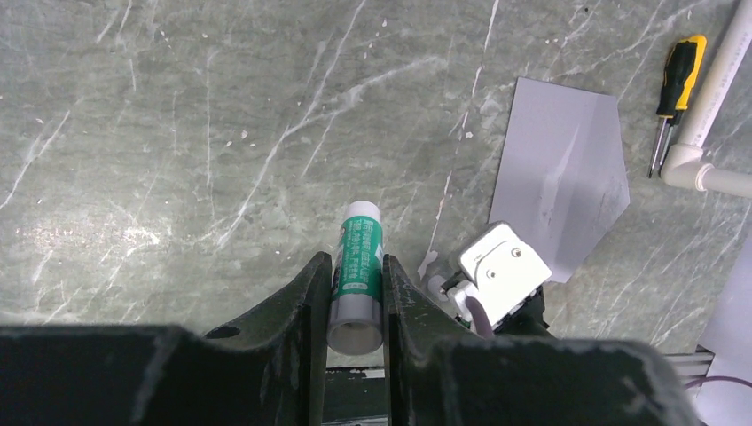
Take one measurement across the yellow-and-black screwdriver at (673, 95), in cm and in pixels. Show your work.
Actual span: about 16.4 cm
Edge pixels: (651, 176), (690, 36)
Span in the image = sqrt((690 - 651)^2 + (176 - 36)^2) = 145 px
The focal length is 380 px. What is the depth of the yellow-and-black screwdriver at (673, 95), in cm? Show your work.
Distance from the camera = focal length * actual span / span in the image = 380 * 16.4 / 145 = 43.0 cm
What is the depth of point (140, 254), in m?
0.292
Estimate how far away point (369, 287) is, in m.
0.137
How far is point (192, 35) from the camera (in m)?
0.264
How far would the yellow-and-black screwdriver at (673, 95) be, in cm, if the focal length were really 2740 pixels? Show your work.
Distance from the camera = focal length * actual span / span in the image = 2740 * 16.4 / 145 = 309.9 cm
